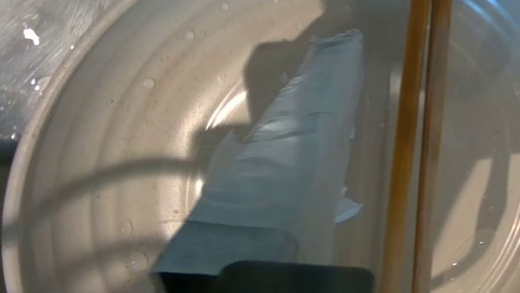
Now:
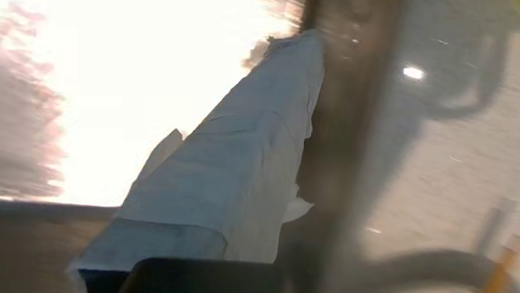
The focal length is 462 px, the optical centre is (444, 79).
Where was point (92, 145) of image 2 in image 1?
out of view
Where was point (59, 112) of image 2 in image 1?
out of view
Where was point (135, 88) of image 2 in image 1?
out of view
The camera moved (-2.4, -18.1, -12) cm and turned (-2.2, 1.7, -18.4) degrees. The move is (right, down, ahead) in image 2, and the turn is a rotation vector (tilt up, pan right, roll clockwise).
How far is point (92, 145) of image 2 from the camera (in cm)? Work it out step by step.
Same point in image 1: out of view, so can't triangulate
Depth by eye: about 39.7 cm
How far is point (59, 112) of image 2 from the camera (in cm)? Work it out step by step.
Same point in image 1: out of view, so can't triangulate
Depth by eye: about 38.1 cm
